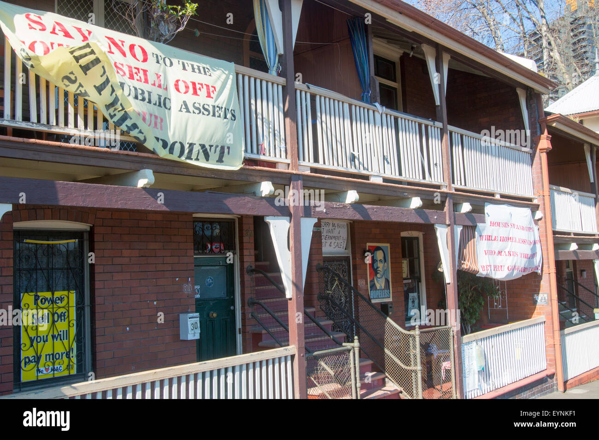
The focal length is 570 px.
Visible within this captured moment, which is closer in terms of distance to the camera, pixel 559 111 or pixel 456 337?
pixel 456 337

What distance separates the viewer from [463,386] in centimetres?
927

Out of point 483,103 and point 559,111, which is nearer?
point 483,103

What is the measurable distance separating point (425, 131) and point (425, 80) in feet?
15.2

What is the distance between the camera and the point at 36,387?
649cm

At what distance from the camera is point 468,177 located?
10133 millimetres

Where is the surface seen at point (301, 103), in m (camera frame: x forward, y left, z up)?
(7.59, -0.03, 1.54)

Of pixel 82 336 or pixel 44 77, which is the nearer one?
pixel 44 77

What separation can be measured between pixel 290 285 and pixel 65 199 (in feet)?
9.33

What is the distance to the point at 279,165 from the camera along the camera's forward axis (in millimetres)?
7043

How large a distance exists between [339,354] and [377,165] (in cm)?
285

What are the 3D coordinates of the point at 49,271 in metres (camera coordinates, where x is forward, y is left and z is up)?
(6.80, 2.96, -0.61)

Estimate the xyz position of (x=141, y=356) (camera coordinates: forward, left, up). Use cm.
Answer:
(730, 201, -173)

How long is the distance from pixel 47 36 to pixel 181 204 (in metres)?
1.98

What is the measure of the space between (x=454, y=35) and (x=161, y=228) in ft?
18.8

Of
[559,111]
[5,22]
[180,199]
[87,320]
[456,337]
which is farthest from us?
[559,111]

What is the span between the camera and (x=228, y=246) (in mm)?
8961

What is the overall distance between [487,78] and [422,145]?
4.56 m

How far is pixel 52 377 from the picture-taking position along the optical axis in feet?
21.9

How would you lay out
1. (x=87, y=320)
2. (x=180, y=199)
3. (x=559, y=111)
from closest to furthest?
(x=180, y=199) < (x=87, y=320) < (x=559, y=111)

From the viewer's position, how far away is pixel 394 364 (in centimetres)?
912

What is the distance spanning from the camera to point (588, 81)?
2052 cm

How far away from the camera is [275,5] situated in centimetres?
700
